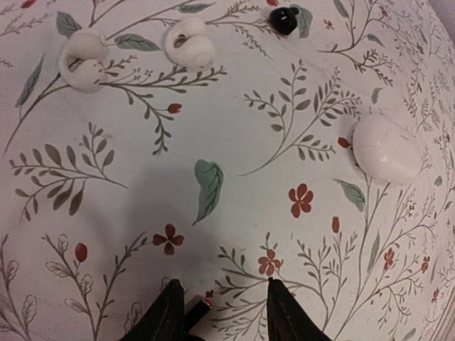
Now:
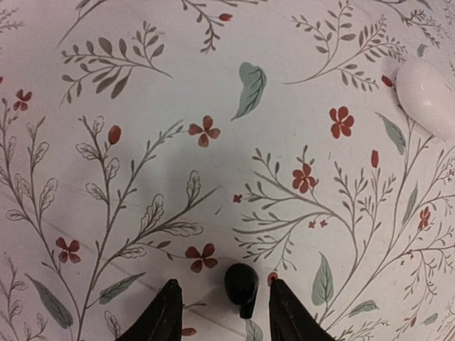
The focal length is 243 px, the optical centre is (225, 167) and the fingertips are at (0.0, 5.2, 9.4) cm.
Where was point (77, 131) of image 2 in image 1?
[43, 250]
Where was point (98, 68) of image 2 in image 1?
[50, 182]
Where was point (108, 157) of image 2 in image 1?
[80, 274]
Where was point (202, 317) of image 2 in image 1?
out of view
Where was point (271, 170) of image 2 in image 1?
[237, 263]
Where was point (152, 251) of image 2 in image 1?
out of view
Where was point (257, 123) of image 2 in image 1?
[218, 223]
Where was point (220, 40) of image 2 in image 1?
[172, 138]
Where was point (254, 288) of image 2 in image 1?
out of view
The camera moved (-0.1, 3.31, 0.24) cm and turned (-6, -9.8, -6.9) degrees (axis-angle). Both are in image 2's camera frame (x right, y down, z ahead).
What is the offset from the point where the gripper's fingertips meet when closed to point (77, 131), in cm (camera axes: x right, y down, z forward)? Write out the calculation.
Same point in image 1: (43, 250)
Lens distortion: too large to triangulate
Estimated depth: about 9.2 cm
Right of the camera: about -6.5 cm
Down from the camera: about -1.5 cm
Offset = (right, down, depth) - fingertips = (-6.5, -1.5, 9.2) - (0.0, 5.2, 9.4) = (-6.5, -6.7, -0.2) cm
Between the fingers? no
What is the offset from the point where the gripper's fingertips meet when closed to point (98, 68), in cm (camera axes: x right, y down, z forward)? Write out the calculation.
Same point in image 1: (50, 182)
Lens distortion: too large to triangulate
Estimated depth: about 9.3 cm
Right of the camera: about -5.7 cm
Down from the camera: about -4.4 cm
Offset = (right, down, depth) - fingertips = (-5.7, -4.4, 9.3) - (0.0, 5.2, 9.4) = (-5.7, -9.6, -0.1) cm
Between the fingers? no
